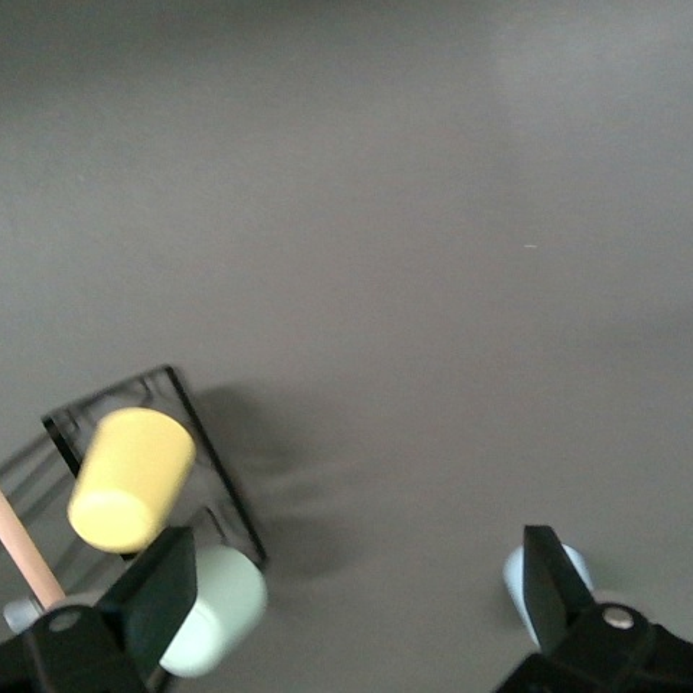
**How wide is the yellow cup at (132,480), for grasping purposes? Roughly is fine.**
7 centimeters

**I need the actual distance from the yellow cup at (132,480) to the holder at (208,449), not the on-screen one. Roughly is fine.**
15 centimeters

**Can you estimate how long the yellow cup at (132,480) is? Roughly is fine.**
11 centimeters

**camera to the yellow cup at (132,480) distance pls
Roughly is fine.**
39 centimeters

